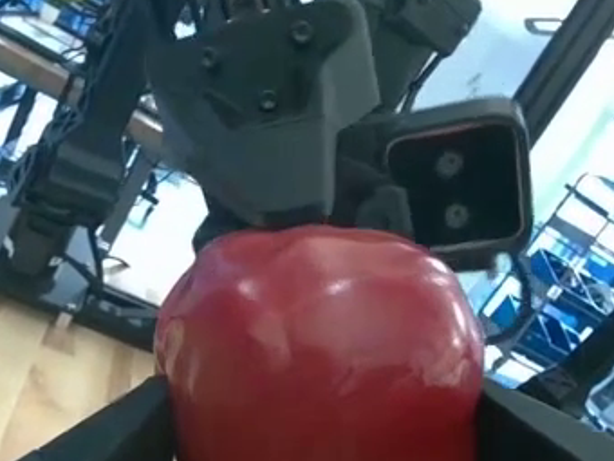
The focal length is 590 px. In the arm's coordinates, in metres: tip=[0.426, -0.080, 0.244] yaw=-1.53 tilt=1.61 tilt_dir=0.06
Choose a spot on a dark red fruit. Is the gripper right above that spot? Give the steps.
Dark red fruit: at (320, 340)
Where the gripper would land: (328, 402)
Gap right in the picture ≈ -0.012 m
Gap up in the picture ≈ -0.016 m, after correcting for the viewing angle (in raw pixels, the point is above the landing spot)
Picture right, in the arm's axes = (cos(yaw), sin(yaw)) = (cos(-1.53), sin(-1.53)) = (0.041, -0.999)
Picture up, in the arm's axes = (-sin(yaw), cos(yaw)) = (0.999, 0.041)
Move = gap right × picture right + gap up × picture up = -0.012 × (0.041, -0.999) + (-0.016) × (0.999, 0.041) = (-0.016, 0.011) m
Goal = tip + move = (0.426, -0.080) + (-0.016, 0.011) = (0.410, -0.069) m
Distance to move = √((-0.016)² + 0.011²) = 0.019 m
Lined up (within 0.02 m)? 0.019 < 0.02, so yes
